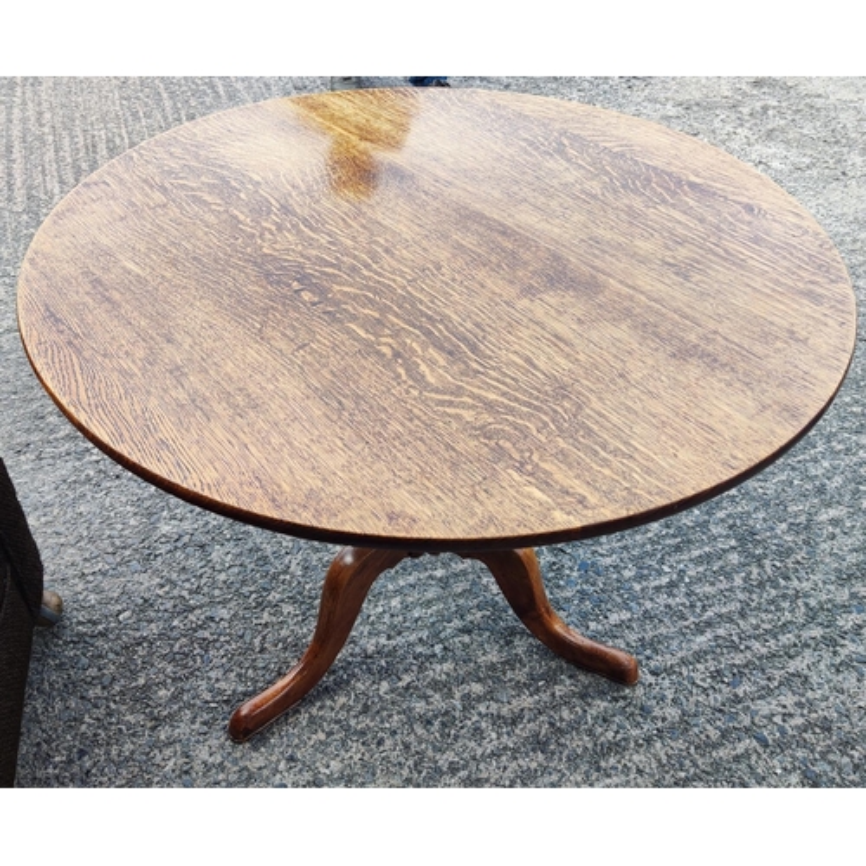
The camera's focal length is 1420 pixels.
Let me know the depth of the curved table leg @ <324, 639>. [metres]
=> About 2.01 m
